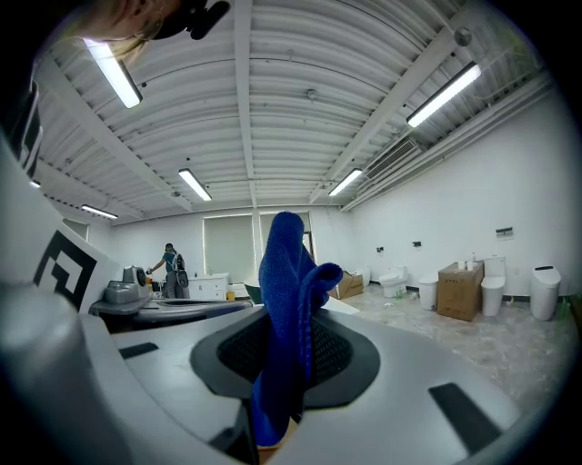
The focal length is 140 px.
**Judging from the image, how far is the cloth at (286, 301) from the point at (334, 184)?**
349 cm

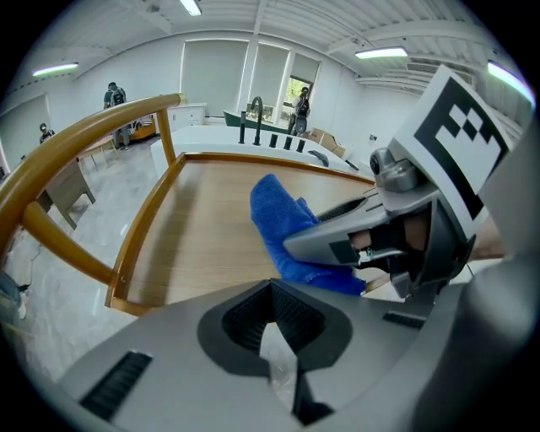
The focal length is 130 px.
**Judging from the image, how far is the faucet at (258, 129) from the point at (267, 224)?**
77 cm

